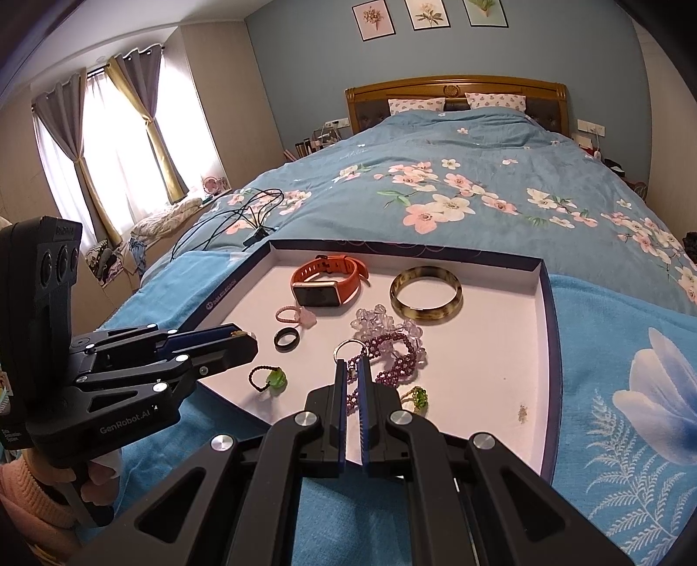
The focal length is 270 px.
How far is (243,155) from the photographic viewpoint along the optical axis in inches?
84.85

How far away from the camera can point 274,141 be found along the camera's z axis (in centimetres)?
240.3

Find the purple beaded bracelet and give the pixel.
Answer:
[399, 363]

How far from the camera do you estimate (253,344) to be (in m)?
0.153

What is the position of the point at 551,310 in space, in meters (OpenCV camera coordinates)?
(0.139, 0.006, 0.147)

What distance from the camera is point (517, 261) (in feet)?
0.634

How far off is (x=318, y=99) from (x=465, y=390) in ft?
8.902

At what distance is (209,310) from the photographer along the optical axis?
0.811 ft

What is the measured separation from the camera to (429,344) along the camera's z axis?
0.610 ft

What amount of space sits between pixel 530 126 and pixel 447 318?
5.606 feet

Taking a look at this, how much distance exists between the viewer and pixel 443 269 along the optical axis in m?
0.229

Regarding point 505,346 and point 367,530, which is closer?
point 367,530

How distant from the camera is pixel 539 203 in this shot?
51.5 centimetres

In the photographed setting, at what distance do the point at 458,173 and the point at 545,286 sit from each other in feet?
2.020

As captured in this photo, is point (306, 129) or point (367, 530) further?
point (306, 129)

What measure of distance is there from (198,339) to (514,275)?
24.7 centimetres

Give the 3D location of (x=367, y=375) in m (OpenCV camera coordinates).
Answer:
(0.007, 0.030, 0.105)

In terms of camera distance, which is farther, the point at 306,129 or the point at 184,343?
the point at 306,129

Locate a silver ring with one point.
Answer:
(348,348)
